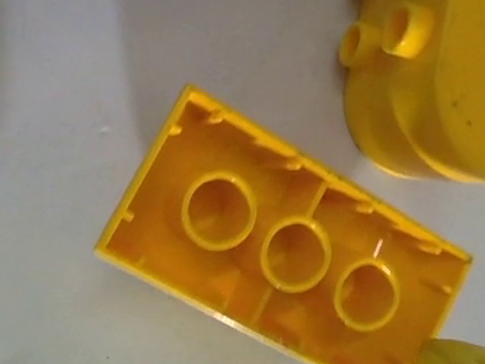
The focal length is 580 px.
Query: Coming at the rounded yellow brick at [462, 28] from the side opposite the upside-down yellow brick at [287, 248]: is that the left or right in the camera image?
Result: right
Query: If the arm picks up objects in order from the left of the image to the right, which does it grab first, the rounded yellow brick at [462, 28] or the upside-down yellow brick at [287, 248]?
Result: the upside-down yellow brick
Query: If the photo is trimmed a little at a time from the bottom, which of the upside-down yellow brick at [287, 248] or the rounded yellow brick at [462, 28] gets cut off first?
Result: the upside-down yellow brick
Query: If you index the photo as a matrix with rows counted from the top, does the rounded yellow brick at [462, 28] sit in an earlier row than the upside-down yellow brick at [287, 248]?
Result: yes
